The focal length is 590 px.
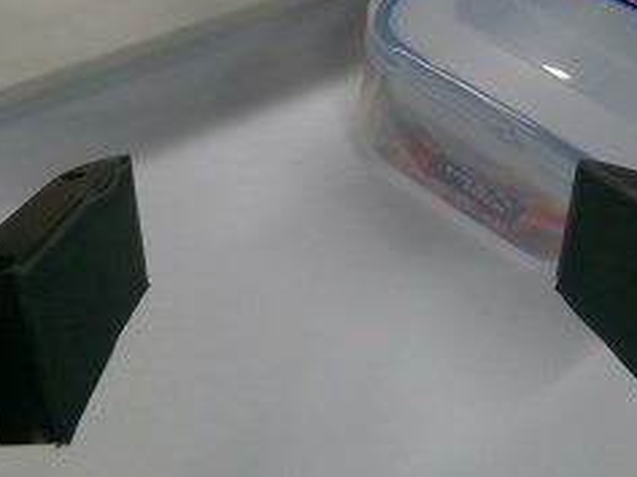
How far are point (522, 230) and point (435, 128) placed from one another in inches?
2.19

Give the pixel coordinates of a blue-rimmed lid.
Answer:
(584,47)

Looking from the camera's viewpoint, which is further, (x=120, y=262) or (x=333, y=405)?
(x=333, y=405)

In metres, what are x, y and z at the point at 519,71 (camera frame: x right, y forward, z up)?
(0.064, 0.182, 0.053)

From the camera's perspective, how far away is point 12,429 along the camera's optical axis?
77 millimetres

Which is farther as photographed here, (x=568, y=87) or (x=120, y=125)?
(x=120, y=125)

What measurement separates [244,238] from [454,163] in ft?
0.27

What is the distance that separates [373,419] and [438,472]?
0.087 feet

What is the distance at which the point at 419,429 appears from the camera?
0.20m

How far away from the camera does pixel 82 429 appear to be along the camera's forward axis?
18.3 cm

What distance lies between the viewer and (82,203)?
0.285 feet

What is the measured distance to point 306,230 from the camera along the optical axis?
0.23 metres

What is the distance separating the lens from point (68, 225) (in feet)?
0.27

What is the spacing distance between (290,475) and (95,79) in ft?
0.57

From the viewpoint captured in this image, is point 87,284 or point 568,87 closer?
point 87,284

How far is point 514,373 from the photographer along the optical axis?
0.21 meters

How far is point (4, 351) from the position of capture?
7.3cm

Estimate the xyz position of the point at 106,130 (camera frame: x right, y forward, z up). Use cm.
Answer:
(-8.5, 23.2, 4.4)
